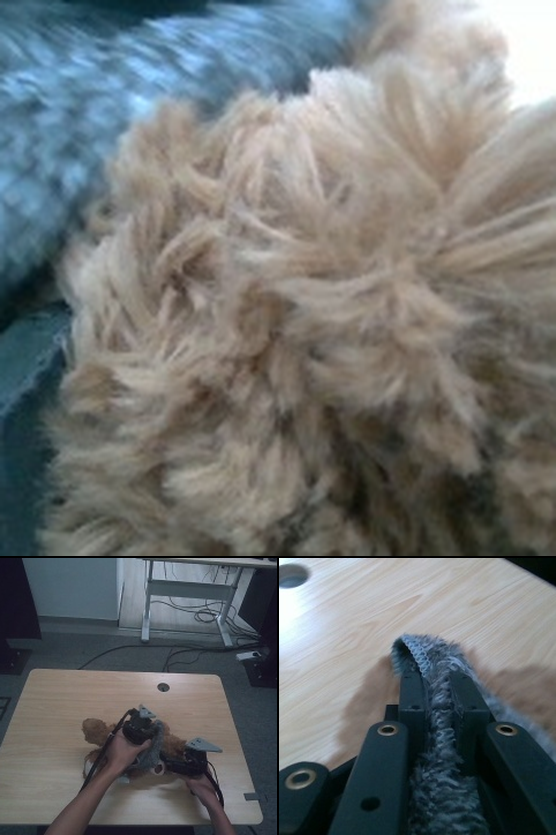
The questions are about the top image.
Input: What's the distance between the furry brown limb at (449,288) and the spot at pixel (106,500), in millimetres? A rough figure will do.
Output: 48 mm
Input: What's the distance between the spot at pixel (494,279) and the spot at pixel (384,192), in millimetres? A rough figure will do.
Output: 16 mm
Input: What's the distance between the spot at pixel (375,435) and the spot at pixel (521,452), in millimetres? A rough figure will do.
Output: 15 mm
Input: What's the distance between the spot at pixel (551,506) and the spot at pixel (1,366), in millimetres? A rough figure will do.
Output: 66 mm
Input: What distance is the furry brown limb at (449,288) from the camera at, in millimetres? A rough figure will do.
Output: 71 mm
Input: What's the camera's distance to the spot at pixel (106,500), in millimetres? A rough figure will do.
Output: 79 mm
Input: Let me know the depth of the spot at pixel (494,279). Measure in millimetres. A rough figure will do.
Output: 70 mm
